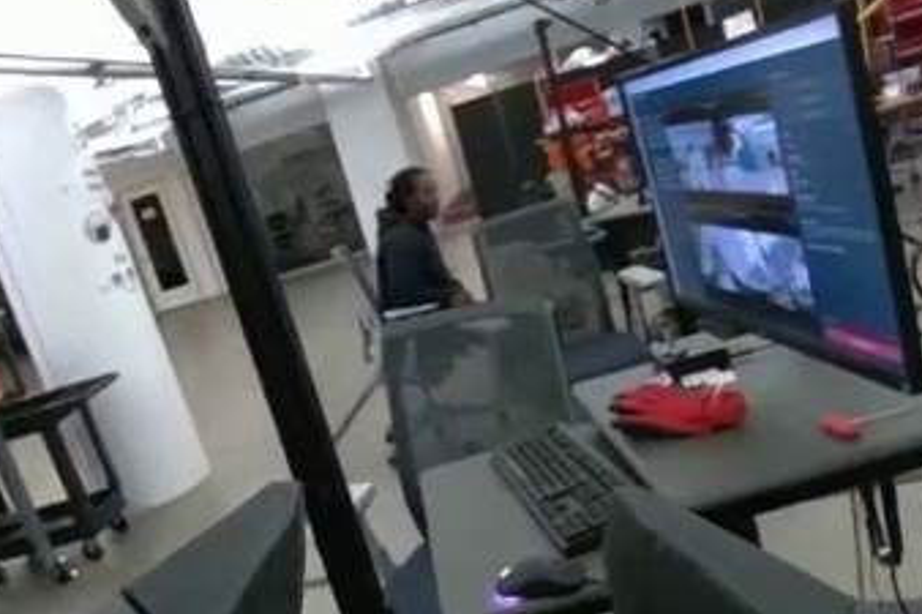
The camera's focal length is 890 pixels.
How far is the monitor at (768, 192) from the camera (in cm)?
114.5
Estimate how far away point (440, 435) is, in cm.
205.8
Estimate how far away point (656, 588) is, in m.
0.090
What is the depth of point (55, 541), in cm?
450.8
